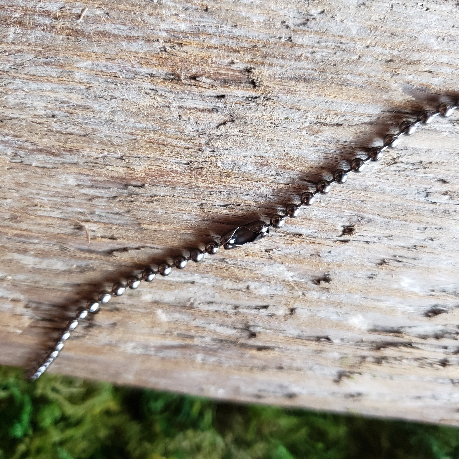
the chain clasp at (245, 234) range from camera (inches): 3.5
the ball chain necklace at (243, 231) range from camera (inches): 3.5
distance from camera to point (236, 277) (inches): 3.9
point (440, 133) camera depth (inches): 3.3
